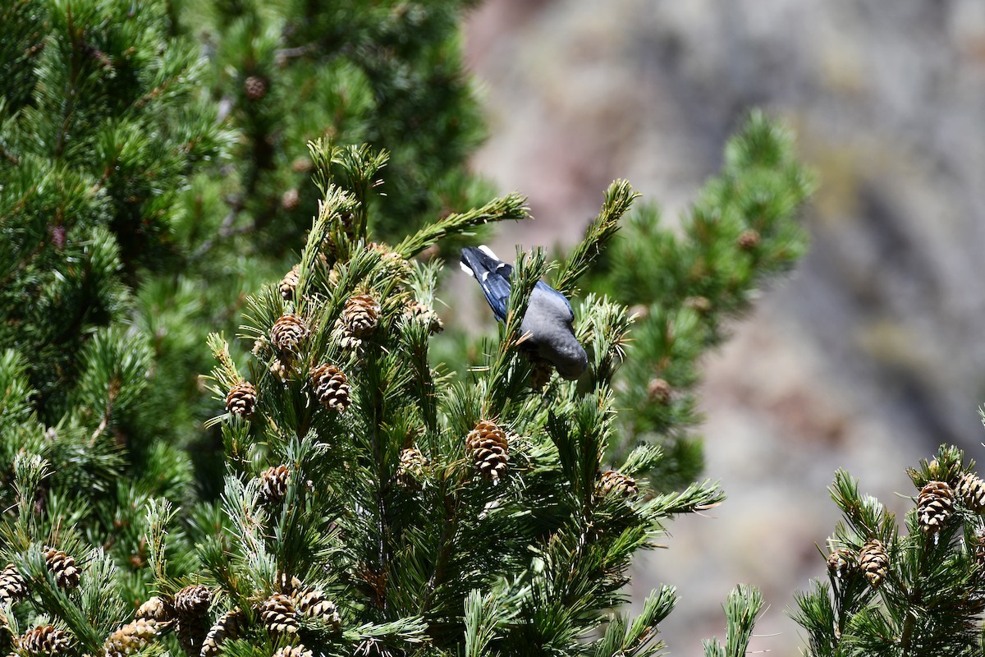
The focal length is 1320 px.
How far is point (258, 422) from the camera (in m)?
1.656
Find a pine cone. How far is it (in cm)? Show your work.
Pixel: (488, 450)
Edge pixels: (479, 420), (497, 480)
Size in pixels = √((497 − 479)² + (480 − 420)²) = 63 px
Real size ≈ 7.4 cm
Distance from the camera = focal length × real size / size in pixels = 1320 × 7.4 / 63 = 155.0 cm
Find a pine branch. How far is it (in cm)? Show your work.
Pixel: (465, 222)
Edge pixels: (394, 248), (526, 200)
Size in pixels = √((526 − 394)² + (248 − 200)²) = 140 px
Real size ≈ 18.3 cm
Distance from the camera = focal length × real size / size in pixels = 1320 × 18.3 / 140 = 172.5 cm
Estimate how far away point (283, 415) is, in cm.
160.1
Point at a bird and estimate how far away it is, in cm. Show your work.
Pixel: (537, 315)
Edge pixels: (466, 247), (586, 367)
Size in pixels = √((586 − 466)² + (367 − 247)²) = 170 px
Real size ≈ 21.4 cm
Distance from the camera = focal length × real size / size in pixels = 1320 × 21.4 / 170 = 166.2 cm
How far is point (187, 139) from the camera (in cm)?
235.0
